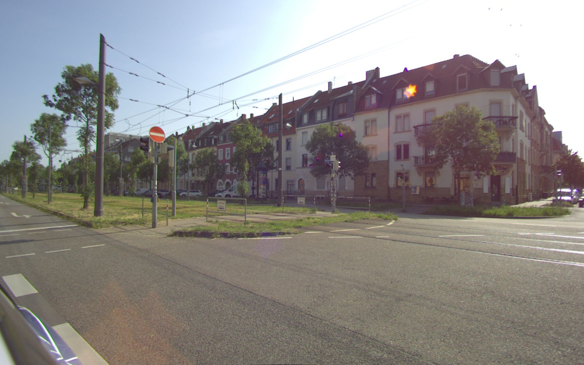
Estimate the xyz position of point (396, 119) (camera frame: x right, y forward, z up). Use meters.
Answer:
(13.60, 37.79, 7.50)

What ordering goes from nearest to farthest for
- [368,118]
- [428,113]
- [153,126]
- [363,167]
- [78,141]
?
[153,126] → [78,141] → [363,167] → [428,113] → [368,118]

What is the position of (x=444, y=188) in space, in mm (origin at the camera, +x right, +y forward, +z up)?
(17325, 33529, -769)

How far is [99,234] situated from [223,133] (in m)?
57.5

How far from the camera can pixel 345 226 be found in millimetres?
11011

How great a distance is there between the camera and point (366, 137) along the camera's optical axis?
40.4 metres

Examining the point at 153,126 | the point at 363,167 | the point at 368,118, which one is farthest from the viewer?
the point at 368,118

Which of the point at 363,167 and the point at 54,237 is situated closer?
the point at 54,237

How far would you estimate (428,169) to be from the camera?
1370 inches

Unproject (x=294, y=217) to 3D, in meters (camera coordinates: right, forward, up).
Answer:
(0.33, 14.25, -1.67)

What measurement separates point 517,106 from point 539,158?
71.4 ft

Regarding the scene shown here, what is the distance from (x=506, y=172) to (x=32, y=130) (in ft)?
148

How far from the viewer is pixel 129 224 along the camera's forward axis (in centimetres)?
1163

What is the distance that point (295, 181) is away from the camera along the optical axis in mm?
49547

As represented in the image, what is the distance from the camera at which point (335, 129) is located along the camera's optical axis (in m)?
34.5

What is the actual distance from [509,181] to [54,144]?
1701 inches

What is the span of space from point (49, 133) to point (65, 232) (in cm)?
2220

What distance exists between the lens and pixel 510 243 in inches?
296

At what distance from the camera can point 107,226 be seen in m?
11.2

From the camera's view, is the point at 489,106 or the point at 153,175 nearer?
the point at 489,106

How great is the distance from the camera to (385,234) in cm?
898

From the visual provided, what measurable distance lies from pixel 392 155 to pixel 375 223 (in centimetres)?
2784

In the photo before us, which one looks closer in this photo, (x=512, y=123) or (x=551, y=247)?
(x=551, y=247)
